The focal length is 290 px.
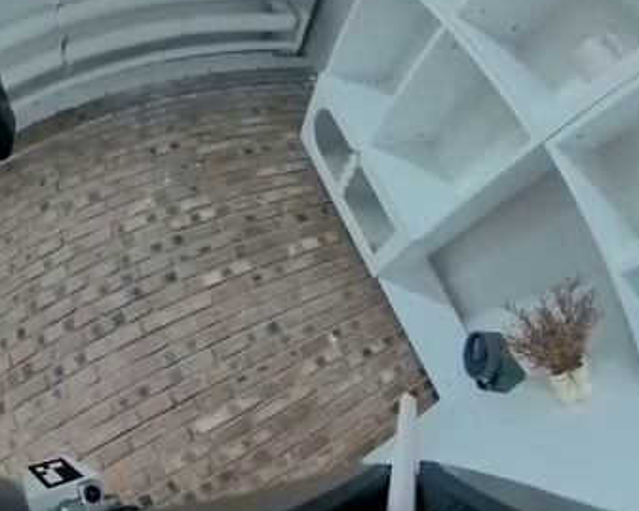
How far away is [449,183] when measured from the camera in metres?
0.880

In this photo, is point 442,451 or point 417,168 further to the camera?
point 417,168

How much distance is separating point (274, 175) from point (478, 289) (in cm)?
93.8

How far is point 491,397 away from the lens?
0.656 meters

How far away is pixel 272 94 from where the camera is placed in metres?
1.475

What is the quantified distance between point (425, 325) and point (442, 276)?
237 millimetres

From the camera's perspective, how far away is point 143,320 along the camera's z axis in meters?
0.920

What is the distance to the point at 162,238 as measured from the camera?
41.37 inches

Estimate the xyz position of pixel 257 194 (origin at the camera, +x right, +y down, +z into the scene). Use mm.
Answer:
(-247, -242, 1212)

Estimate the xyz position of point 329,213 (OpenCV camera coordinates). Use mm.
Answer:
(41, -176, 1256)

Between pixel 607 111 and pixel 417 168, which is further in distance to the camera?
pixel 417 168

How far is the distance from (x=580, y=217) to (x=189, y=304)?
1192 millimetres

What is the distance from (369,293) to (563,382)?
31.53 inches

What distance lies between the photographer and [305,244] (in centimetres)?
116.8

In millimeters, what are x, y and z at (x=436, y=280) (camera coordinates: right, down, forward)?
(451, 86, 1065)

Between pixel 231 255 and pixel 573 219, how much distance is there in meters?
1.085

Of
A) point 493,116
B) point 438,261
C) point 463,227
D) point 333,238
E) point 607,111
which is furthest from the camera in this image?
point 333,238

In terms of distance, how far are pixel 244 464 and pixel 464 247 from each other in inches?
41.22

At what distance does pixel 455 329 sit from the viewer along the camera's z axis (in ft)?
3.231

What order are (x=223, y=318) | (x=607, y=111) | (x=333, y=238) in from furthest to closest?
(x=333, y=238), (x=223, y=318), (x=607, y=111)

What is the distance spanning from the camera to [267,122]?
1388 mm

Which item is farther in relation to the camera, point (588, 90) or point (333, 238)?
point (333, 238)

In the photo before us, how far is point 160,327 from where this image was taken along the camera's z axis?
923 mm
